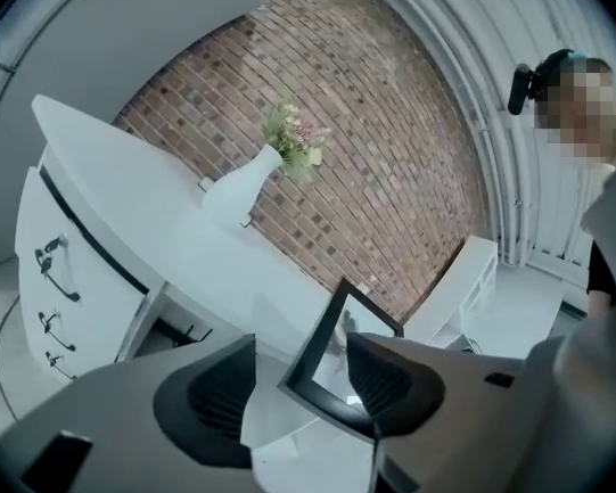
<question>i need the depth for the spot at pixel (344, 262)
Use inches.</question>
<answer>37.1</answer>
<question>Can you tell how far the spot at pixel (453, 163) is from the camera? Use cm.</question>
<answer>101.0</answer>
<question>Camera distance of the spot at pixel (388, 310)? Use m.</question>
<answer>1.201</answer>
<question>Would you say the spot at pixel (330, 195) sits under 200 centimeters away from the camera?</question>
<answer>yes</answer>
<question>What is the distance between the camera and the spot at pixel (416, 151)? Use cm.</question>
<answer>88.1</answer>
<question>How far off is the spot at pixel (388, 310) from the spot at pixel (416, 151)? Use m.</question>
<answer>1.121</answer>
